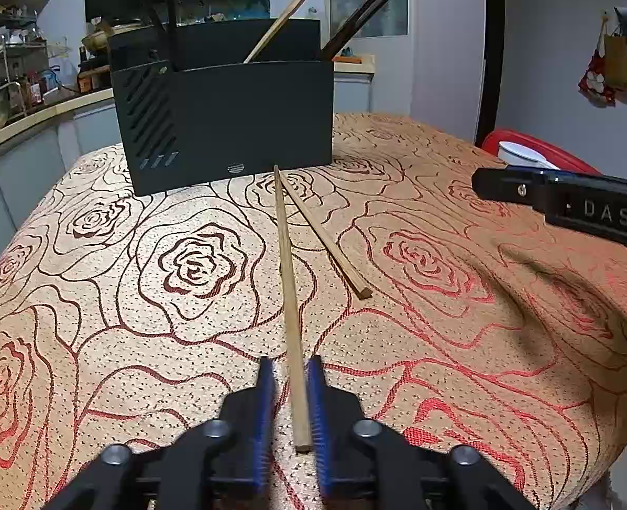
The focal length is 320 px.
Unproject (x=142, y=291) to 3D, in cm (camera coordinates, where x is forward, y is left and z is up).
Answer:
(16.5, 9.7, -1.9)

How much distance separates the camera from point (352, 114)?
23.88 inches

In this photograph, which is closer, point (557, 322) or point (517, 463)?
point (517, 463)

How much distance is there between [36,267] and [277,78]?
10.34 inches

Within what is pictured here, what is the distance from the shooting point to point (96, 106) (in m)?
0.85

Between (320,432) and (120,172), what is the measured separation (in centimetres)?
39.5

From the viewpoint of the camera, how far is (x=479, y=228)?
24.1cm

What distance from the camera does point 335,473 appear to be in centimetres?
6.2

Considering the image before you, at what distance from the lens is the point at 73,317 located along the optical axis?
14.4cm

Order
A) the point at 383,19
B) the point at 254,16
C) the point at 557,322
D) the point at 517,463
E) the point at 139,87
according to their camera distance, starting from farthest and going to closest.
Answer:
1. the point at 254,16
2. the point at 383,19
3. the point at 139,87
4. the point at 557,322
5. the point at 517,463

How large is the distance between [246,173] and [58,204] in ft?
0.73

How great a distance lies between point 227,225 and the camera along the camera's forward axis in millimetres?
227

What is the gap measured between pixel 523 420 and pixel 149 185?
1.095 feet

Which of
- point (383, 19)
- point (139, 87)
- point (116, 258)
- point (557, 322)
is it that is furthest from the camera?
point (383, 19)

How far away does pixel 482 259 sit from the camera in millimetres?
204

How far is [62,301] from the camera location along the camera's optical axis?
15.5 centimetres

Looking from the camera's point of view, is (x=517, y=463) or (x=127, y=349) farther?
(x=127, y=349)

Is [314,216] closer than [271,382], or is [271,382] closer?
[271,382]

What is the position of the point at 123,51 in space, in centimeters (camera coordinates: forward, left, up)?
(20.1, 15.5, 18.1)

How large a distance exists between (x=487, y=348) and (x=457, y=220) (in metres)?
0.14

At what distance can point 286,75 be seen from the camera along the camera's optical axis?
26.8 cm

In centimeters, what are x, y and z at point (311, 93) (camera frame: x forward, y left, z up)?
(28.7, -0.1, 15.8)

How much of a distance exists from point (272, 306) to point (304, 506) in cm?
9.7
